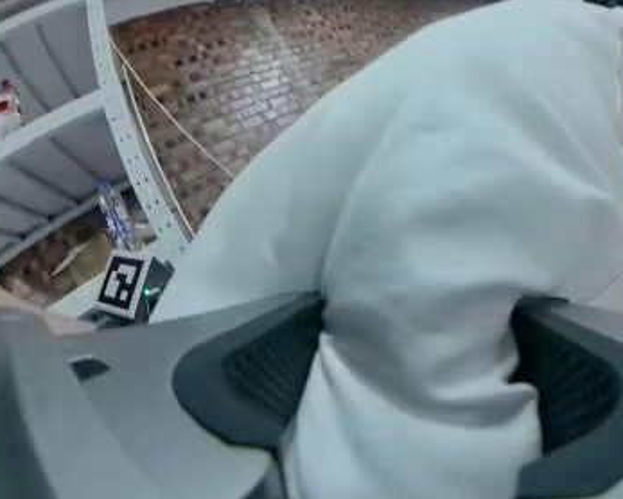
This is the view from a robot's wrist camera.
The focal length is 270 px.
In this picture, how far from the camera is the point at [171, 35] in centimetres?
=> 123 cm
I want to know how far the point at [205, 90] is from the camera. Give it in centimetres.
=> 128 cm
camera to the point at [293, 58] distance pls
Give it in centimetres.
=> 142 cm
